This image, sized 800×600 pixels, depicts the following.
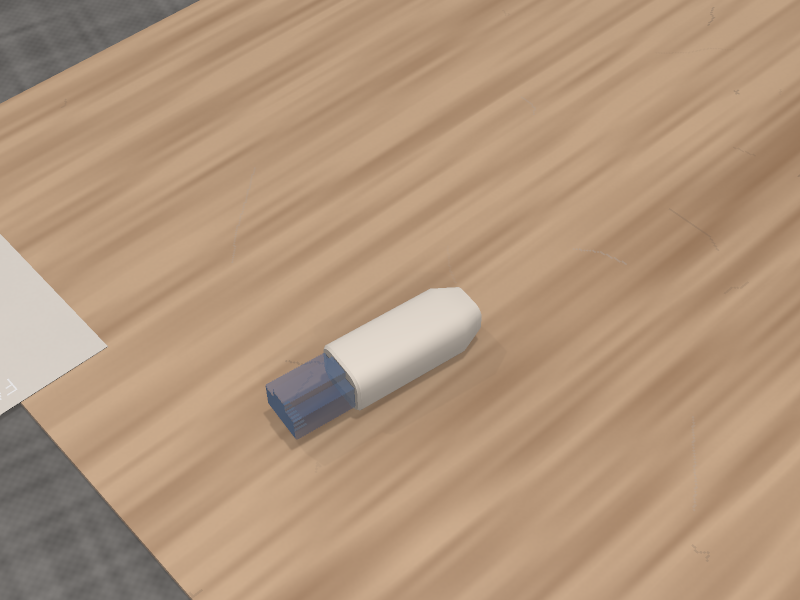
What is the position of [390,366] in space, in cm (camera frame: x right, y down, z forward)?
(-0.2, 1.4, 26.1)

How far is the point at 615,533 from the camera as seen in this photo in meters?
0.247

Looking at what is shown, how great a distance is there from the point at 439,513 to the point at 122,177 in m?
0.124

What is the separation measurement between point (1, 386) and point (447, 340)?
0.322 feet

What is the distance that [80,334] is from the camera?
0.280 m

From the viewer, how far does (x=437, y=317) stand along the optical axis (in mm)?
267

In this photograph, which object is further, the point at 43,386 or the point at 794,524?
the point at 43,386

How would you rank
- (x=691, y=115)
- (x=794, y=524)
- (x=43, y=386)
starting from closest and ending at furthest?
(x=794, y=524), (x=43, y=386), (x=691, y=115)

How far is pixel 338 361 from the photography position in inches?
10.26

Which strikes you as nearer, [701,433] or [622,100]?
[701,433]

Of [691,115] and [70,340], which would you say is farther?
[691,115]

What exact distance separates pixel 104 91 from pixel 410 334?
4.92 inches

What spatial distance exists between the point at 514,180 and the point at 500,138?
16mm

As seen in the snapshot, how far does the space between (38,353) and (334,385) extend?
70 millimetres

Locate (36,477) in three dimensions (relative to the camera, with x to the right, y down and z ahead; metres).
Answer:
(-0.076, 0.037, 0.259)

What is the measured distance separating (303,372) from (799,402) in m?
0.107

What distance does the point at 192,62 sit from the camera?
0.341 meters

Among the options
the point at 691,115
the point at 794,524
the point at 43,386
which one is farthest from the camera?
the point at 691,115

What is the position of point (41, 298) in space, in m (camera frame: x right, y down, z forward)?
(-0.083, 0.000, 0.287)

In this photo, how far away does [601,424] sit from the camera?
0.264 meters

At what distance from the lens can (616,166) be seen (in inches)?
12.37

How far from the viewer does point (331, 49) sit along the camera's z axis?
0.345m

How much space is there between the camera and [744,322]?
0.282 m
